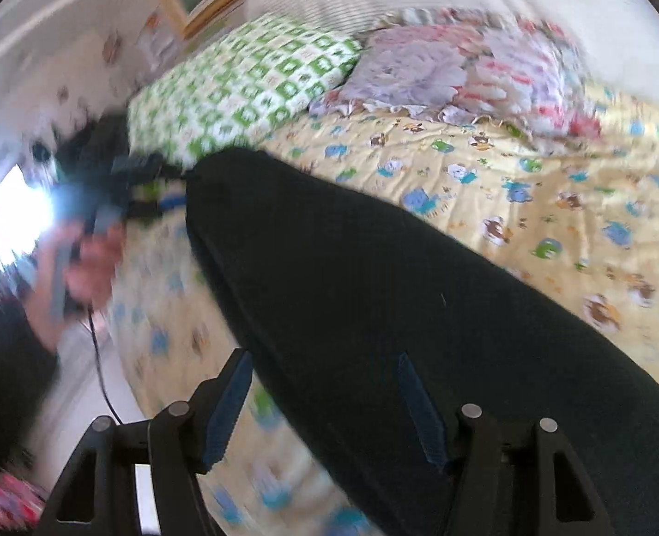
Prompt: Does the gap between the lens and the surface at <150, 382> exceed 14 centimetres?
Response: Yes.

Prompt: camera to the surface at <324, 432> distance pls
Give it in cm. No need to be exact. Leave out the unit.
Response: 14

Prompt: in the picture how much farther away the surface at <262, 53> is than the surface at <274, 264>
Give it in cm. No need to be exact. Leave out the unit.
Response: 23

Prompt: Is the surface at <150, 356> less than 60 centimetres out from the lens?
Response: Yes.

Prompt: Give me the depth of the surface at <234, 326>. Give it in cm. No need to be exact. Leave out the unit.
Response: 21

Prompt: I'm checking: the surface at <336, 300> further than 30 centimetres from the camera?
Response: No.

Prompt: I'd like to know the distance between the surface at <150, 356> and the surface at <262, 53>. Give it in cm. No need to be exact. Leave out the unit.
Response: 57

